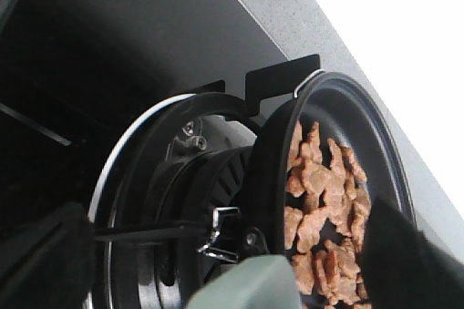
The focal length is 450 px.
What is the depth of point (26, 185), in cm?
17.1
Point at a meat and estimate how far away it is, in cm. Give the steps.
Position in the image: (300, 262)
Edge pixels: (301, 254), (304, 294)
Apparent size = sqrt((304 - 301)^2 + (294 - 254)^2) = 40 px
True size ≈ 1.6 cm
Depth = focal length * true size / apparent size = 450 * 1.6 / 40 = 18.0 cm
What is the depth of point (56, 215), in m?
0.092
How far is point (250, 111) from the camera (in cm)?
27.0
